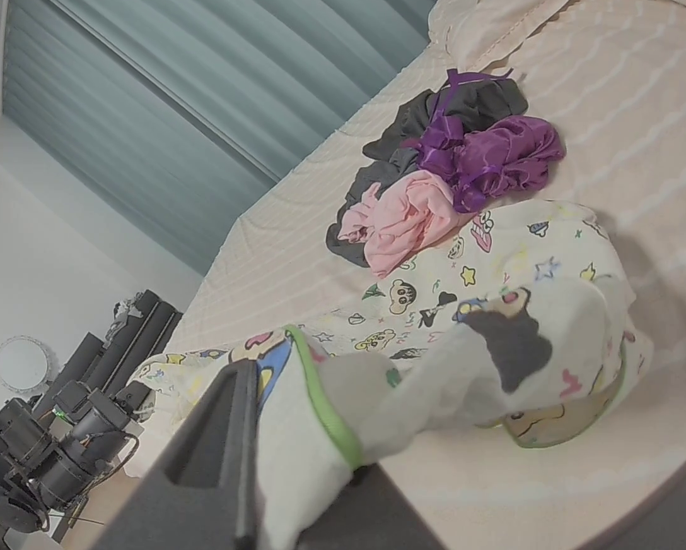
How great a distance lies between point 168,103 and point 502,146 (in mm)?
2029

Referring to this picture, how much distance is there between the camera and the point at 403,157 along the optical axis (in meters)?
0.58

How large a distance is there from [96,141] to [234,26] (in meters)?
1.65

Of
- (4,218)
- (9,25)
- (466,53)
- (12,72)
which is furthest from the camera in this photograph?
(4,218)

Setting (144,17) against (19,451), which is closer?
(19,451)

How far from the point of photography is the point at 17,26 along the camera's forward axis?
1.16 metres

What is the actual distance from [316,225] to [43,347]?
285.4 centimetres

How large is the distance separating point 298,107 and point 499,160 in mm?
1512

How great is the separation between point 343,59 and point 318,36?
17.3cm

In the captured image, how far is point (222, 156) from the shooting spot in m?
1.95

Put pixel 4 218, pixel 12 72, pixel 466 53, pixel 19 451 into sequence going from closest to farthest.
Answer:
pixel 19 451 < pixel 466 53 < pixel 12 72 < pixel 4 218

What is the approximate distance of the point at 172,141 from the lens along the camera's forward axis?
189.9 cm

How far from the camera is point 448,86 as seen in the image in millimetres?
543

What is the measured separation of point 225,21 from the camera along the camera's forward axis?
1.28 meters

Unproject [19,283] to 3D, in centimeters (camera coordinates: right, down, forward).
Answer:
(-283.1, 26.1, 204.8)

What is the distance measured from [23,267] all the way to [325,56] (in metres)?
3.12

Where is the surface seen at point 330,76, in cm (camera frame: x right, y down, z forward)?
(-2.6, -100.9, 150.1)

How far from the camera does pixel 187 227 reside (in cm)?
259.1

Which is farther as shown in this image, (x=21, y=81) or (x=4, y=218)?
(x=4, y=218)

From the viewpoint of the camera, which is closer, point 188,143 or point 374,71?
point 374,71

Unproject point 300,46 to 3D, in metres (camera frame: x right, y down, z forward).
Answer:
(-0.165, -1.136, 1.382)

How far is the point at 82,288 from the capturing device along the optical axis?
2479 mm

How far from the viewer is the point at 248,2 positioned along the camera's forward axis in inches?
47.45
